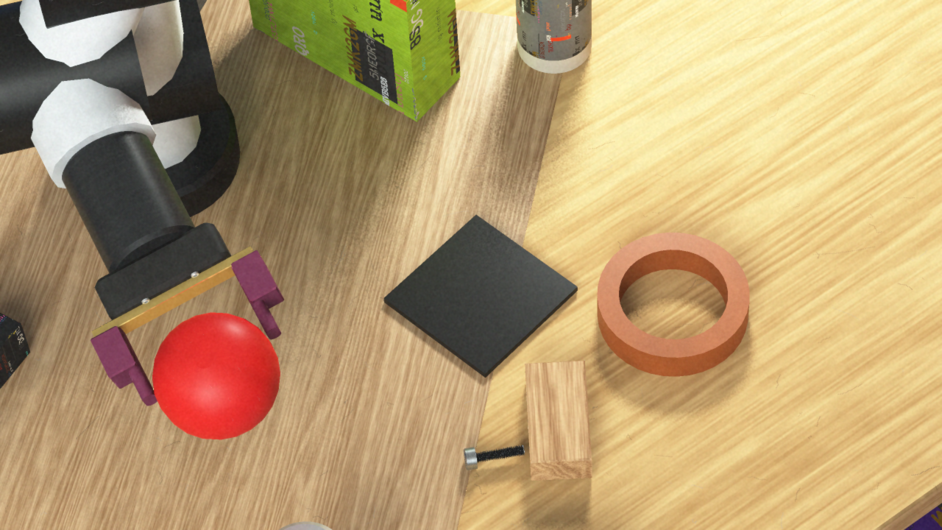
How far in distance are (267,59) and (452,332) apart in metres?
0.29

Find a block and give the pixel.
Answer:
(558, 420)

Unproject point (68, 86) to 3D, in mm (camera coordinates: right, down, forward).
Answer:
(-250, -111, 1633)

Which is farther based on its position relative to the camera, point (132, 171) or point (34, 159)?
point (34, 159)

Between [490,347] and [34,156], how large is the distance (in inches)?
15.17

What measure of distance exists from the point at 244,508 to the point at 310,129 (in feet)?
1.07

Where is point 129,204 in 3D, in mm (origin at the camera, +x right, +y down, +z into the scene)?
(-209, -37, 1609)

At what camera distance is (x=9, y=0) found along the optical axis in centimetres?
204.9

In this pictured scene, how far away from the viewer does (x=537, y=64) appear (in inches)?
77.95

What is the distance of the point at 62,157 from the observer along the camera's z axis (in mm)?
1627

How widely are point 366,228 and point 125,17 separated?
341 millimetres

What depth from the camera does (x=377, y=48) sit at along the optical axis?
75.64 inches

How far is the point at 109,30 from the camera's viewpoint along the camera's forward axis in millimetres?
1621

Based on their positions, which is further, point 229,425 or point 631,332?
point 631,332

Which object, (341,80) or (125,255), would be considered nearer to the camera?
(125,255)

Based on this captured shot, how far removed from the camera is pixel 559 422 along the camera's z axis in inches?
69.90

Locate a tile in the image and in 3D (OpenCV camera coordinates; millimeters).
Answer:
[480, 295], at (7, 22, 1862)

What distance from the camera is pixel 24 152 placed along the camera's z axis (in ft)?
6.43

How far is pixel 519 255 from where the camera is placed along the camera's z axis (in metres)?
1.88
